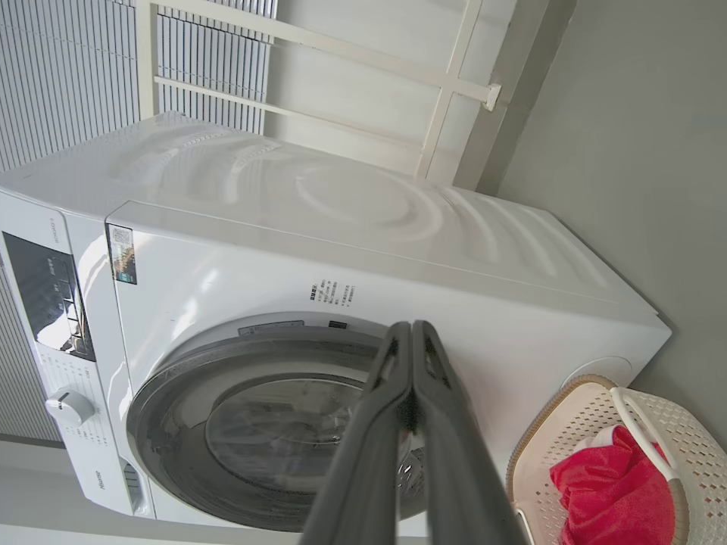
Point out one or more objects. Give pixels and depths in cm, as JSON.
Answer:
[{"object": "white washing machine", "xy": [341, 226], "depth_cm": 50.5}, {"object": "cream basket", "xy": [712, 469], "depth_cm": 31.9}]

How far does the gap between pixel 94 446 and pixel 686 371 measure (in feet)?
2.775

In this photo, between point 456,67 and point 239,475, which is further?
point 456,67

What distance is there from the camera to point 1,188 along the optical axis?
0.402 meters

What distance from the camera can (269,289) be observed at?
1.434 ft

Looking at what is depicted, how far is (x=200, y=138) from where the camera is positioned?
694 millimetres

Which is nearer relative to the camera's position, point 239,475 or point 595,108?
point 239,475

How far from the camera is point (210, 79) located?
1227 mm

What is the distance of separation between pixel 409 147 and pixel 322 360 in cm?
111.0

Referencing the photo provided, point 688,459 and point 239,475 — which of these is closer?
point 688,459

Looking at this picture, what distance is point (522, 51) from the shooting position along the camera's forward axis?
1.083m

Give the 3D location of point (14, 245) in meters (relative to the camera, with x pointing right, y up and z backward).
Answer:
(-0.366, 0.027, -0.423)

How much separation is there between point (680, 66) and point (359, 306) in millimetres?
660

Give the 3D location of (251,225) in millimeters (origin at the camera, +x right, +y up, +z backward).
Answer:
(-129, 53, -456)

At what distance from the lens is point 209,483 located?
1.931 ft

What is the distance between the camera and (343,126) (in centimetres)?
133.6

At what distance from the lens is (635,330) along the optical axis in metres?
0.457

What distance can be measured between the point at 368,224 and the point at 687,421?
18.05 inches
